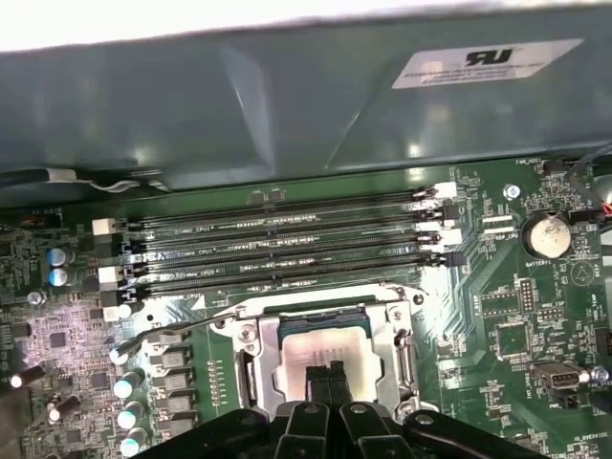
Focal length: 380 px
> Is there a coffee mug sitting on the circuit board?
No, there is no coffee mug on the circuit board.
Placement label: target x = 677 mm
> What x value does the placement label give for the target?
The label gives a target x of 677 mm.
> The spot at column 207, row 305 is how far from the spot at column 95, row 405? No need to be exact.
7 cm
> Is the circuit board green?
Yes, the circuit board is green.
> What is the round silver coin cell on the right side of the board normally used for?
It normally keeps the computer's clock and settings powered when the main power is off.
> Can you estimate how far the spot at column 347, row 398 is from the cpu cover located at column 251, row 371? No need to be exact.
6 cm
